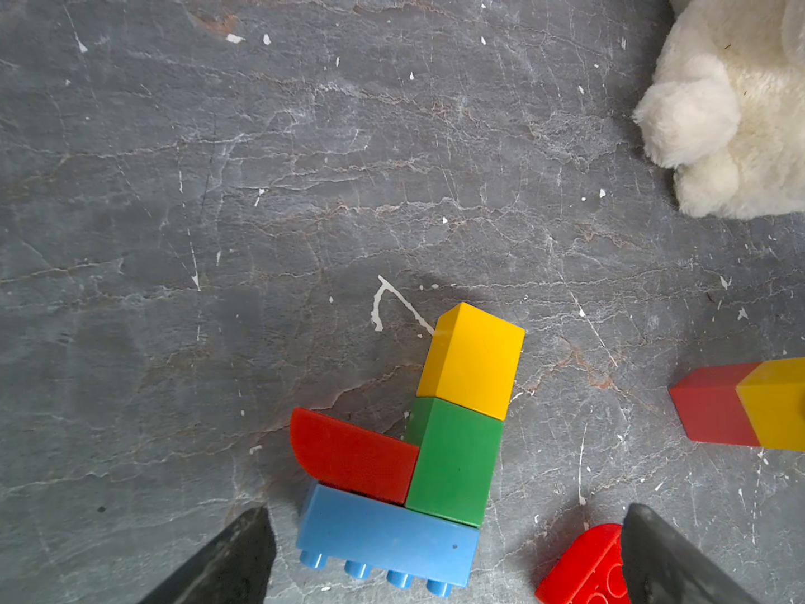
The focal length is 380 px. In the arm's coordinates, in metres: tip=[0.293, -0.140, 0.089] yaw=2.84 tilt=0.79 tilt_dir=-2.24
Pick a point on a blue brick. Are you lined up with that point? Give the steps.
Blue brick: pixel (387, 539)
Spot straight below the gripper: (404, 500)
Offset right in the picture ≈ -0.005 m
Offset up in the picture ≈ -0.012 m
Picture right, in the arm's axes = (cos(yaw), sin(yaw)) = (cos(2.84), sin(2.84)) = (-0.955, 0.297)
Picture up, in the arm's axes = (-sin(yaw), cos(yaw)) = (-0.297, -0.955)
Move = offset right * picture right + offset up * picture up = -0.005 * (-0.955, 0.297) + (-0.012) * (-0.297, -0.955) = (0.008, 0.010) m
Goal = tip + move = (0.293, -0.140) + (0.008, 0.010) = (0.301, -0.130) m
Distance to move = sqrt(0.008^2 + 0.010^2) = 0.013 m
Lined up (within 0.02 m)? 0.013 < 0.02, so yes
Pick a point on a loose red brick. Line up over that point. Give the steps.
Loose red brick: pixel (583, 593)
Spot straight below the gripper: (404, 500)
Offset right in the picture ≈ 0.086 m
Offset up in the picture ≈ -0.042 m
Picture right, in the arm's axes = (cos(yaw), sin(yaw)) = (cos(2.84), sin(2.84)) = (-0.955, 0.297)
Picture up, in the arm's axes = (-sin(yaw), cos(yaw)) = (-0.297, -0.955)
Move = offset right * picture right + offset up * picture up = 0.086 * (-0.955, 0.297) + (-0.042) * (-0.297, -0.955) = (-0.070, 0.066) m
Goal = tip + move = (0.293, -0.140) + (-0.070, 0.066) = (0.223, -0.074) m
Distance to move = sqrt((-0.070)^2 + 0.066^2) = 0.096 m
Lined up already (within 0.02 m)? 0.096 >= 0.02, so no
